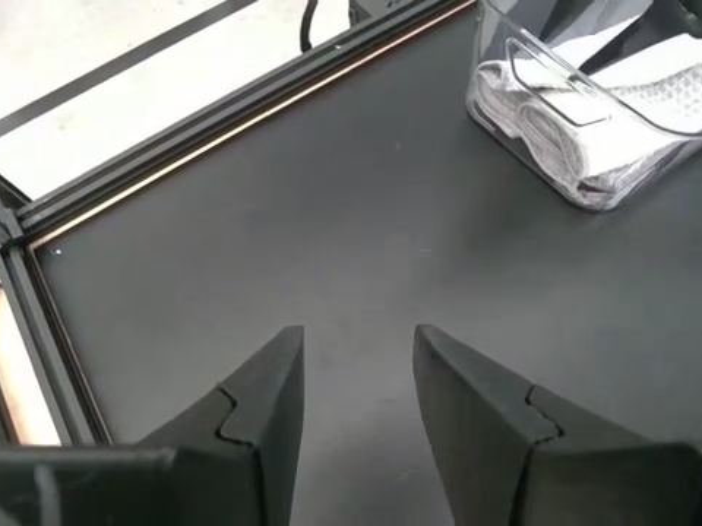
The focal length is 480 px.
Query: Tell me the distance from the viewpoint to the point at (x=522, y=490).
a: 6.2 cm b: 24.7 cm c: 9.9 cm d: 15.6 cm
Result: a
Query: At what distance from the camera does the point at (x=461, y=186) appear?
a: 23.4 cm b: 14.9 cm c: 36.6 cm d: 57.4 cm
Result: c
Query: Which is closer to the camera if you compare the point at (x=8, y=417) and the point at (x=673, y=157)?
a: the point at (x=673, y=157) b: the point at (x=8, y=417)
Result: b
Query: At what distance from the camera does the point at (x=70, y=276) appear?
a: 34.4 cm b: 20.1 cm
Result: a
